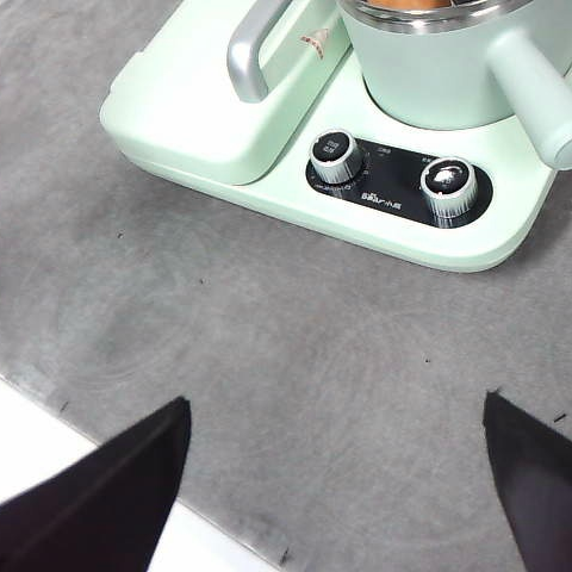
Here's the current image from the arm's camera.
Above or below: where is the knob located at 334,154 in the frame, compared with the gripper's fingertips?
above
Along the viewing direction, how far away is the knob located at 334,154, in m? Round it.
0.36
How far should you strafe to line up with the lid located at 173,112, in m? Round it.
left by 0.12
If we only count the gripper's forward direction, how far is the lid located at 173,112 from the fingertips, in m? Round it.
0.32
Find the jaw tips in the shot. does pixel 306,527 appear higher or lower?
lower
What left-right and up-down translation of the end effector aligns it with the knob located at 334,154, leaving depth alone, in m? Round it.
left by 0.00 and up by 0.02
